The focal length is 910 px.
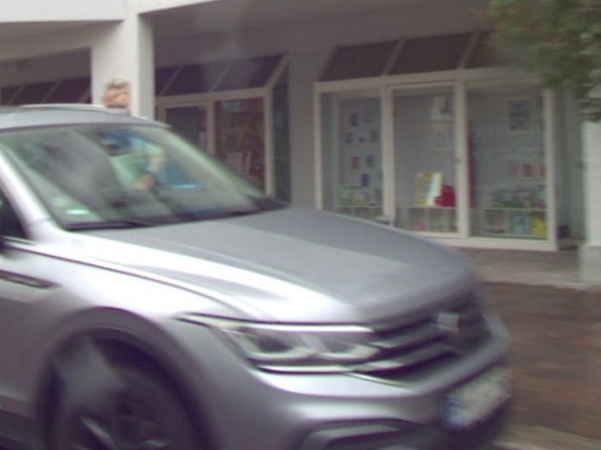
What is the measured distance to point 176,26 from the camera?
11639 millimetres

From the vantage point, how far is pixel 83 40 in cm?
1113

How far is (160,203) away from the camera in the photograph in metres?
4.77

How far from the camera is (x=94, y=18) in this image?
10632 mm

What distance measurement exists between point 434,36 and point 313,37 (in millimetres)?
1708

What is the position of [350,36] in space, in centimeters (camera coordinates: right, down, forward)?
(64, -245, 1216)

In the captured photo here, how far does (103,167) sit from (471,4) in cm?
706

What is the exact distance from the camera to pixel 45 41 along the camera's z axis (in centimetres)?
1155

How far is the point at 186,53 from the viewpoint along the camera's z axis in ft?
44.9

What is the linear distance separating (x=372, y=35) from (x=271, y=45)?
1.59 metres

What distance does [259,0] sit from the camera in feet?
32.5

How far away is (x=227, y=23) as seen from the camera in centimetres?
1151

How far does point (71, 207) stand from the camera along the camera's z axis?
11.4ft

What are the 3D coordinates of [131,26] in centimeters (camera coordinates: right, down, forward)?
(-204, -233, 1067)

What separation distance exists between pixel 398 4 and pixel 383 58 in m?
1.35

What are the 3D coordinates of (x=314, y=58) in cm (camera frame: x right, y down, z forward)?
(17, -227, 1267)

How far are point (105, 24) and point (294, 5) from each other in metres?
2.32

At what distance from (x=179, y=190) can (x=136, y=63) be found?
21.8 ft
